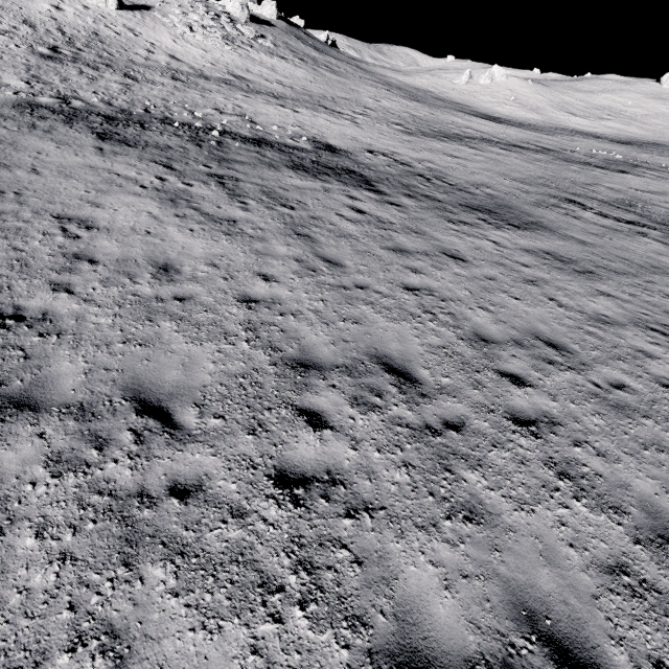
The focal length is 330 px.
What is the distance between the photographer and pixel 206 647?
10.3ft

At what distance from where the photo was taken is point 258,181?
13062 millimetres

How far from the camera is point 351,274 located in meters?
8.76

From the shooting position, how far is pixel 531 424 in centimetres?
579

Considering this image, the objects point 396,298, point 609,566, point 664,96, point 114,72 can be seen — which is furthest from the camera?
point 664,96

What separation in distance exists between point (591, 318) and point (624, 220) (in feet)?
38.7

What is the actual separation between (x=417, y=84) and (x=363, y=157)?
193ft

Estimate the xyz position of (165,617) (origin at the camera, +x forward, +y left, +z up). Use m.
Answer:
(3.27, 1.65, -2.76)

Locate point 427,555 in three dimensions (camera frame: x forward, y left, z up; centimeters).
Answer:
(402, -111, -265)

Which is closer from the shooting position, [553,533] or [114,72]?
[553,533]

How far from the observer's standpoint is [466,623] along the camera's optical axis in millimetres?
3576

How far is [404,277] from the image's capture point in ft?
29.7

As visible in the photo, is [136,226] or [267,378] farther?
[136,226]

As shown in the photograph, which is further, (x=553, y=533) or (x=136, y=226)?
(x=136, y=226)

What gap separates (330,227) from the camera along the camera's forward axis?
35.5 feet

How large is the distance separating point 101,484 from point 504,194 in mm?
19138

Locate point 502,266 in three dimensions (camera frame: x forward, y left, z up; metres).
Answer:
(10.48, -5.26, 2.15)

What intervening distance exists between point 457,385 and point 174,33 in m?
47.9

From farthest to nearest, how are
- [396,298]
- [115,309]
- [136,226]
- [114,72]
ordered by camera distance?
1. [114,72]
2. [136,226]
3. [396,298]
4. [115,309]

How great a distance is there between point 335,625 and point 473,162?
2445cm

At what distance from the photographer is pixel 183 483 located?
4227 millimetres

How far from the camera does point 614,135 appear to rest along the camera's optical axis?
174 ft

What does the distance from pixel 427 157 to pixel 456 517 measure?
70.5ft
